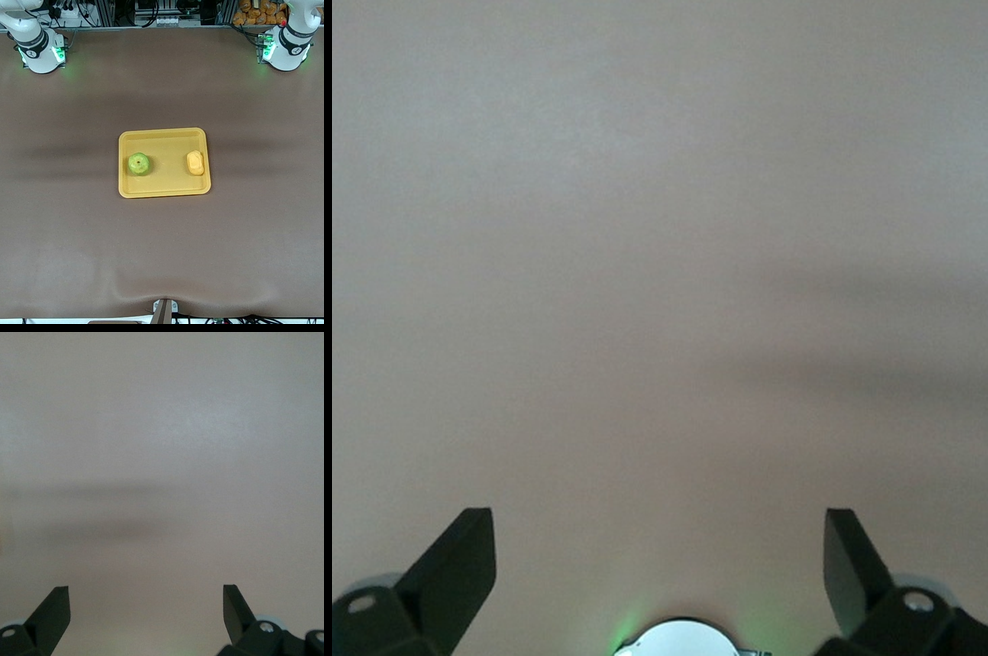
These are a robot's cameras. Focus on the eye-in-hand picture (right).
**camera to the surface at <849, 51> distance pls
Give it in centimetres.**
It's about 54.2 cm away.

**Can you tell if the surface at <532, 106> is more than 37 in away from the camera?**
no

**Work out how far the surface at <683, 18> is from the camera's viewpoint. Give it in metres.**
Somewhere near 0.556 m.

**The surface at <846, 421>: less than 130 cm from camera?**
yes

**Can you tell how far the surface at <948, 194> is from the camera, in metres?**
That's 0.560 m.

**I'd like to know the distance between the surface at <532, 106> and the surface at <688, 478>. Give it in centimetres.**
Approximately 45.2 cm.

